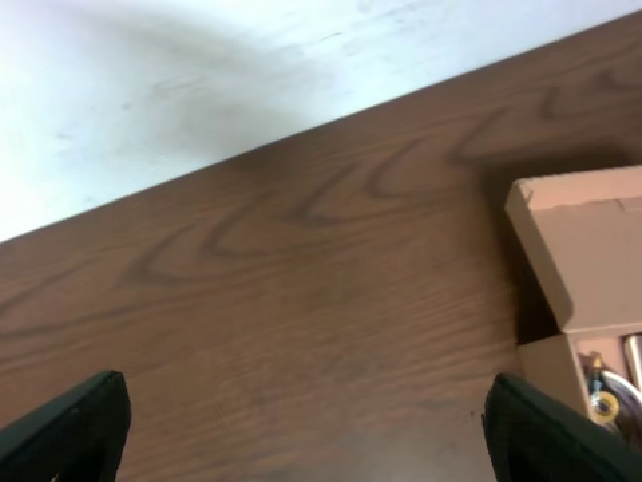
The distance between the lens and pixel column 52, row 279 is 0.492 m.
From where the picture was taken, pixel column 626, row 31 is about 0.592 m away.
The camera's distance to pixel column 293, row 209 comes out to 0.515 m.
